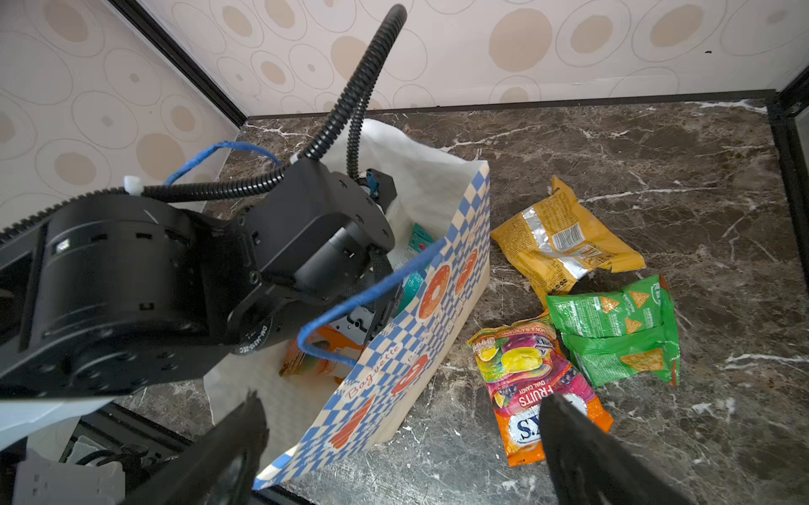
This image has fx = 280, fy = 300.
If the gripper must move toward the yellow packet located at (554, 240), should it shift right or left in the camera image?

Right

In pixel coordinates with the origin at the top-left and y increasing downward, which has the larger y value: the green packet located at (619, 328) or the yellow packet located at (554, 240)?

The green packet

